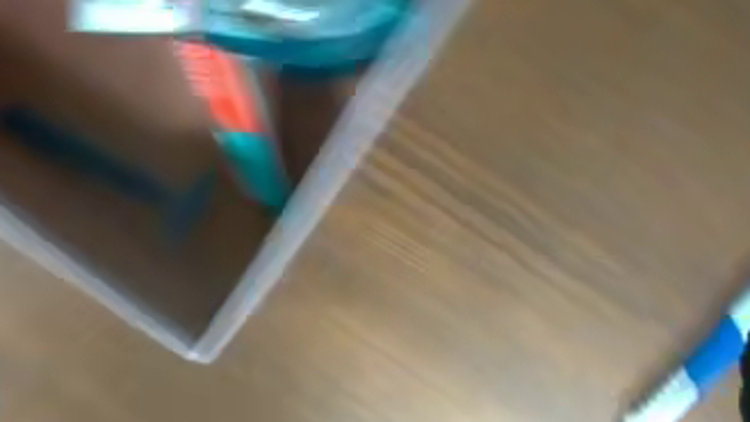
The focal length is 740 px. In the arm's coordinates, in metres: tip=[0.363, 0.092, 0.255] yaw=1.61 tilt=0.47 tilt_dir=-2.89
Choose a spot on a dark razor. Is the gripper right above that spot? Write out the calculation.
Dark razor: at (119, 165)
Where the gripper would land: (410, 188)
Offset right in the picture ≈ -0.147 m
Offset up in the picture ≈ 0.011 m
Picture right, in the arm's axes = (cos(yaw), sin(yaw)) = (cos(1.61), sin(1.61)) = (-0.039, 0.999)
Picture up, in the arm's axes = (-sin(yaw), cos(yaw)) = (-0.999, -0.039)
Move = offset right × picture right + offset up × picture up = -0.147 × (-0.039, 0.999) + 0.011 × (-0.999, -0.039) = (-0.005, -0.147) m
Target = tip + move = (0.363, 0.092) + (-0.005, -0.147) = (0.358, -0.055) m
Distance to move = √((-0.005)² + (-0.147)²) = 0.147 m
Lined up (within 0.02 m)? 0.147 ≥ 0.02, so no
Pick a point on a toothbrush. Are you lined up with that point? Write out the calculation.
Toothbrush: at (687, 384)
Where the gripper would land: (410, 188)
Offset right in the picture ≈ 0.130 m
Offset up in the picture ≈ -0.090 m
Picture right, in the arm's axes = (cos(yaw), sin(yaw)) = (cos(1.61), sin(1.61)) = (-0.039, 0.999)
Picture up, in the arm's axes = (-sin(yaw), cos(yaw)) = (-0.999, -0.039)
Move = offset right × picture right + offset up × picture up = 0.130 × (-0.039, 0.999) + (-0.090) × (-0.999, -0.039) = (0.085, 0.133) m
Target = tip + move = (0.363, 0.092) + (0.085, 0.133) = (0.448, 0.225) m
Distance to move = √(0.085² + 0.133²) = 0.158 m
Lined up (within 0.02 m)? 0.158 ≥ 0.02, so no
